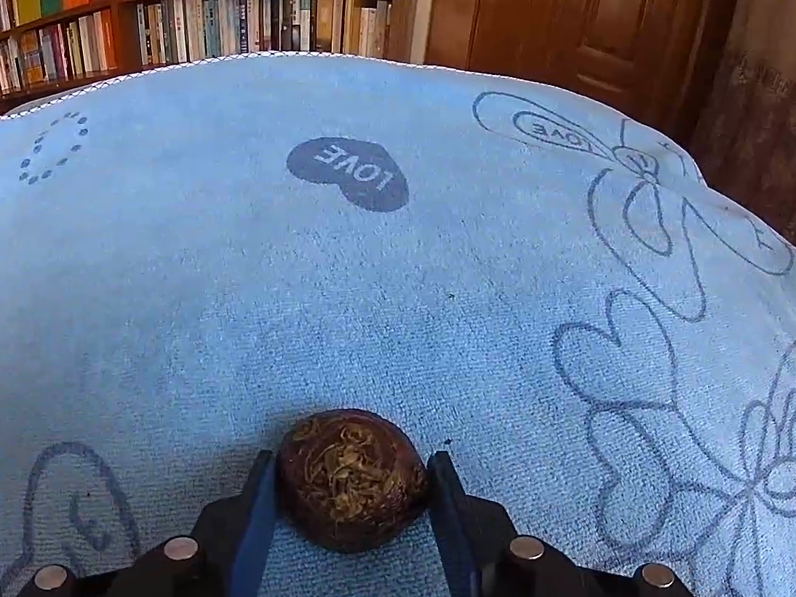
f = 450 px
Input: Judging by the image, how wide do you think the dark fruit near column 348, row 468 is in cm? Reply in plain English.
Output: 3.9 centimetres
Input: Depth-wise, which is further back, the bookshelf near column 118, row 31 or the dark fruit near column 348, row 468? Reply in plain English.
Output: It's the bookshelf.
